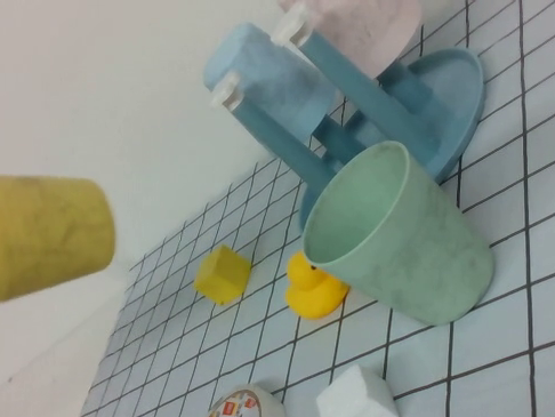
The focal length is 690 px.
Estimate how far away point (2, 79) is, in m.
0.726
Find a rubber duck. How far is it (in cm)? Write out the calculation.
Location: (314, 294)
Opposite edges: (286, 274), (335, 308)
Apparent size = sqrt((335 - 286)^2 + (308 - 274)^2) = 60 px
Real size: about 3.9 cm
Distance from the camera = focal length * real size / apparent size = 690 * 3.9 / 60 = 44.9 cm
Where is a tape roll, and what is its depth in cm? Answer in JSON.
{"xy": [249, 402], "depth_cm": 45.8}
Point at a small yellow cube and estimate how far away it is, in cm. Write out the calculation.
Location: (223, 273)
Opposite edges: (208, 298), (236, 255)
Apparent size = sqrt((236 - 208)^2 + (298 - 255)^2) = 51 px
Real size: about 4.3 cm
Distance from the camera = focal length * real size / apparent size = 690 * 4.3 / 51 = 58.2 cm
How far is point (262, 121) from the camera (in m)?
0.429
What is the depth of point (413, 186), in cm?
31.1
